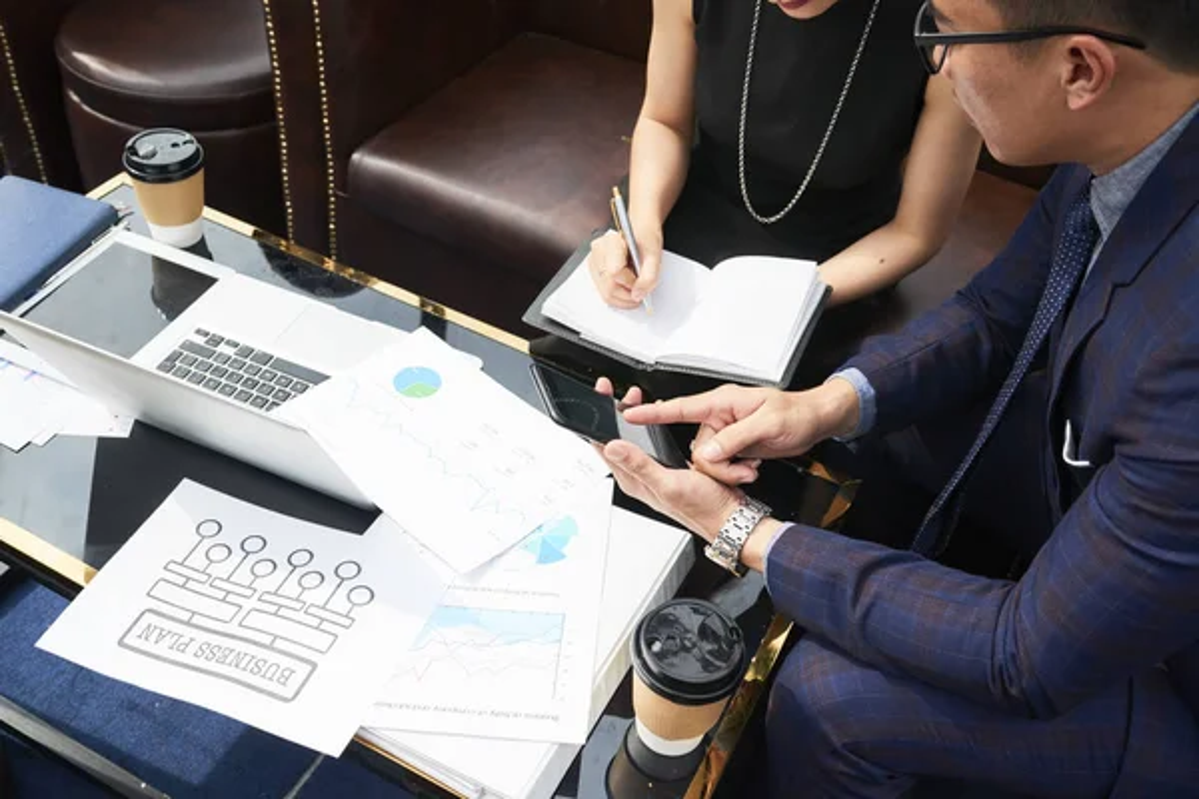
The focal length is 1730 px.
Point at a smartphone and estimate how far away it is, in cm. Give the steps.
Pixel: (600, 416)
Edge pixels: (530, 370), (686, 464)
Size in the image = √((686 - 530)² + (464 - 370)²) = 182 px
Physical size ≈ 14.0 cm
Distance = focal length × physical size / size in the image = 1730 × 14.0 / 182 = 133.1 cm
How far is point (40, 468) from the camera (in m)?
1.27
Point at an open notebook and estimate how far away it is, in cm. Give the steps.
Pixel: (698, 316)
Edge pixels: (526, 316), (818, 316)
Size in the image = 818 - 526 = 292 px
Physical size ≈ 23.1 cm
Distance = focal length × physical size / size in the image = 1730 × 23.1 / 292 = 136.9 cm
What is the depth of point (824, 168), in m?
1.52
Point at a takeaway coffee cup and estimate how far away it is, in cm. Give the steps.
Pixel: (680, 684)
Edge pixels: (658, 778), (700, 600)
Size in the image = √((700 - 658)² + (778 - 600)²) = 183 px
Physical size ≈ 11.5 cm
Distance = focal length × physical size / size in the image = 1730 × 11.5 / 183 = 108.7 cm
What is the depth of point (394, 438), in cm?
124.8
